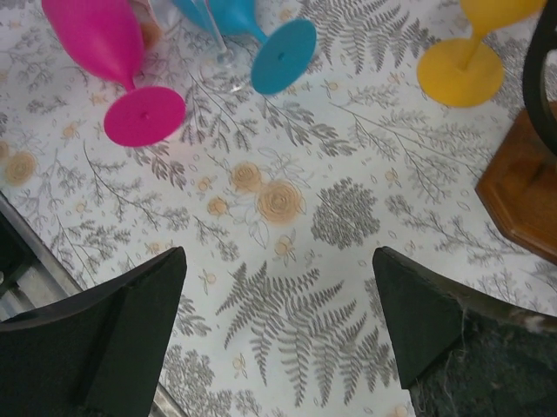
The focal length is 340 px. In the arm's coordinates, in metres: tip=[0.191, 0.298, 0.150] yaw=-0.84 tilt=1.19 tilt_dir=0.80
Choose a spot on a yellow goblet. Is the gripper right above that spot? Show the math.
Yellow goblet: at (461, 73)
Where the gripper would land: (311, 286)
Error right in the image ≈ 0.143 m
Error up in the image ≈ 0.188 m
Image right, in the arm's axes = (cos(yaw), sin(yaw)) = (cos(-0.84), sin(-0.84)) = (0.667, -0.745)
Image up, in the arm's axes = (-sin(yaw), cos(yaw)) = (0.745, 0.667)
Move = error right × image right + error up × image up = 0.143 × (0.667, -0.745) + 0.188 × (0.745, 0.667) = (0.235, 0.019) m
New position = tip + move = (0.191, 0.298) + (0.235, 0.019) = (0.426, 0.317) m
Length of the move = √(0.235² + 0.019²) = 0.236 m
Lined up (within 0.02 m)? 0.236 ≥ 0.02, so no
